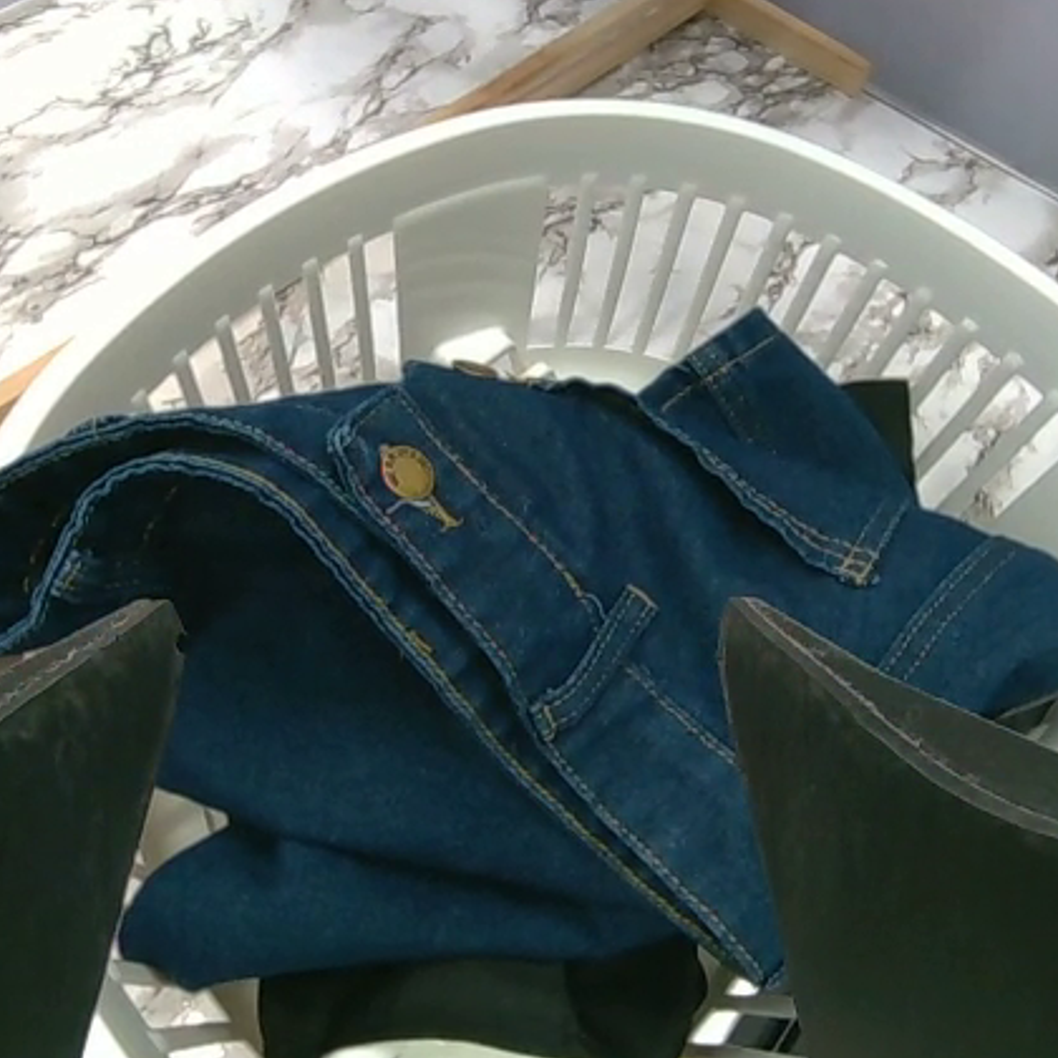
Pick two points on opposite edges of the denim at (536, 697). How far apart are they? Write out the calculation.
Real span ≈ 17.8 cm
Endpoints: (487, 379), (577, 957)
Apparent span = √((577 − 487)² + (957 − 379)²) = 585 px
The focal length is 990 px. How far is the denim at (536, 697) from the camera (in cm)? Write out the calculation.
Depth = focal length × real span ÷ apparent span = 990 × 17.8 ÷ 585 = 30.1 cm
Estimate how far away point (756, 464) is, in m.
0.334
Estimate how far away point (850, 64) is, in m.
0.677
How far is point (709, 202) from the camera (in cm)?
44.3
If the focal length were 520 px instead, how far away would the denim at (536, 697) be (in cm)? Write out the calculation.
Depth = focal length × real span ÷ apparent span = 520 × 17.8 ÷ 585 = 15.8 cm
